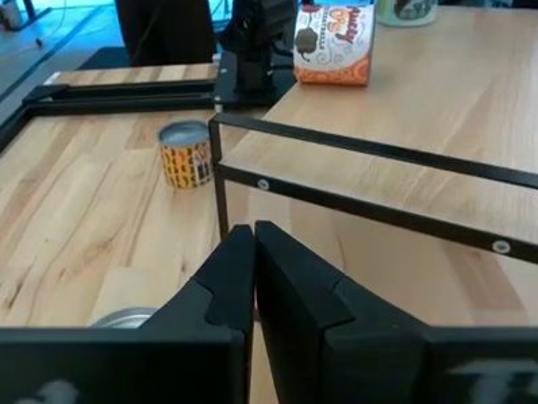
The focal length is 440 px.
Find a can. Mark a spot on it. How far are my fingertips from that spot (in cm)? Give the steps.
Where the fingertips would meet: at (250, 241), depth ≈ 11.0 cm
Can: at (185, 149), depth ≈ 48.3 cm
Forward = object depth - fingertip depth = 48.3 - 11.0 = 37.3 cm
Right of the fingertips ≈ -3.6 cm
Down from the fingertips ≈ -3.7 cm
Total distance = sqrt(forward^2 + right^2 + down^2) = sqrt(37.3^2 + (-3.6)^2 + (-3.7)^2) = 37.7 cm
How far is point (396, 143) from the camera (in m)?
0.29
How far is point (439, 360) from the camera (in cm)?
3.6
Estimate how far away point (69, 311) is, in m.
0.38
